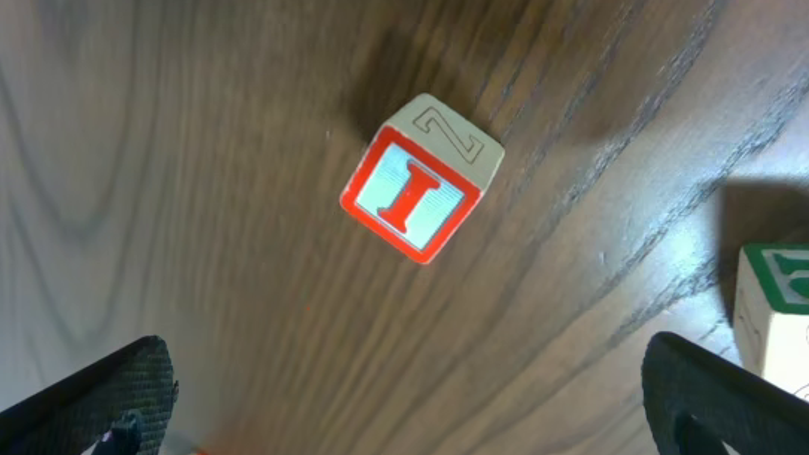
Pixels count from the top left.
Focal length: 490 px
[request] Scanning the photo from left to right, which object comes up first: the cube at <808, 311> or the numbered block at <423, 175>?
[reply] the numbered block
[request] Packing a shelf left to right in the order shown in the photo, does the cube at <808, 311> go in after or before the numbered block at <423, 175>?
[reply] after
